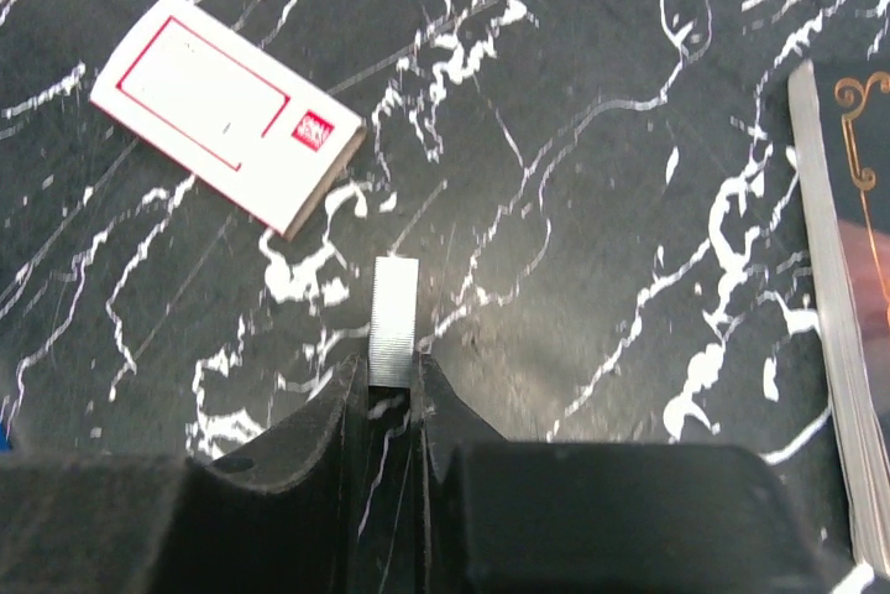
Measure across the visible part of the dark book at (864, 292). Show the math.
True size ≈ 14.1 cm
Opposite edges: (864, 62), (864, 559)
Size in the image = 559 − 62 = 497 px
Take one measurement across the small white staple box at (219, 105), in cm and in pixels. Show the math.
True size ≈ 7.0 cm
Opposite edges: (125, 39), (331, 183)
Size in the image = √((331 − 125)² + (183 − 39)²) = 251 px
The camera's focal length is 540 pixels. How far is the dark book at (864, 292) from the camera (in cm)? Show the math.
Distance = focal length × true size / size in the image = 540 × 14.1 / 497 = 15.3 cm
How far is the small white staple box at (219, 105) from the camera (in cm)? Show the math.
Distance = focal length × true size / size in the image = 540 × 7.0 / 251 = 15.1 cm
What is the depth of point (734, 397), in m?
0.15
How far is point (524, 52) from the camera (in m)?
0.16
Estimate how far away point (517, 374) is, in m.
0.15
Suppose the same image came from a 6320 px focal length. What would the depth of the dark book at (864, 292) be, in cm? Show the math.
Distance = focal length × true size / size in the image = 6320 × 14.1 / 497 = 179.3 cm
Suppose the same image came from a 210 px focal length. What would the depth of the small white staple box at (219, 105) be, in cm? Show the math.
Distance = focal length × true size / size in the image = 210 × 7.0 / 251 = 5.9 cm
